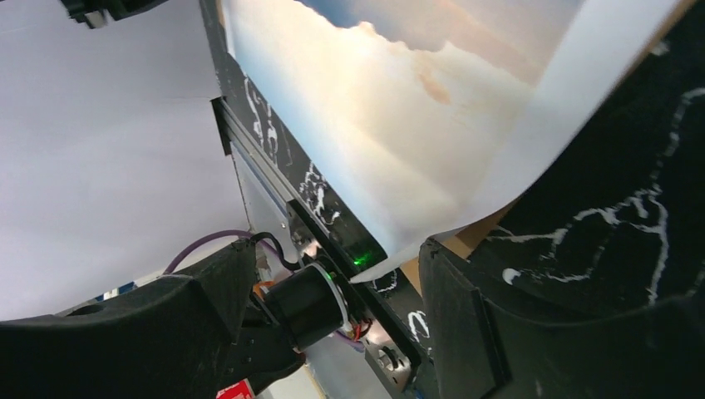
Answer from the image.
Find: distance between gripper tips and the white sheet at (431, 118). In inches, please. Just the number. 2.6
